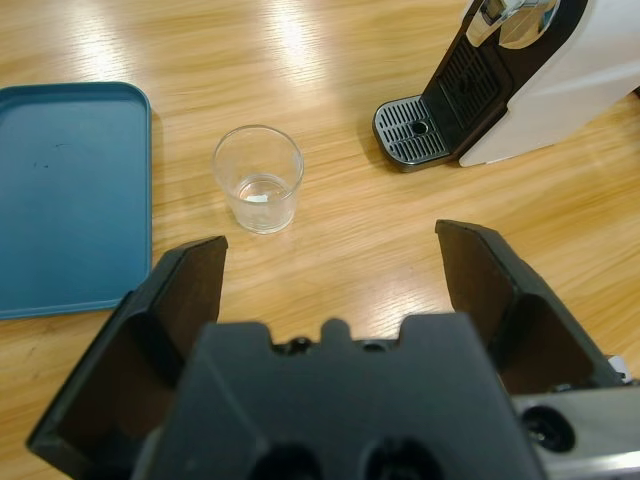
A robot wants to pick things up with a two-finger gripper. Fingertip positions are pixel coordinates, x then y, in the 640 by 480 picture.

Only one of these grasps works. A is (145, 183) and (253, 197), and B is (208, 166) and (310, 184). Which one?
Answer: B

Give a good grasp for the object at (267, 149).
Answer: [[205, 173], [308, 170]]

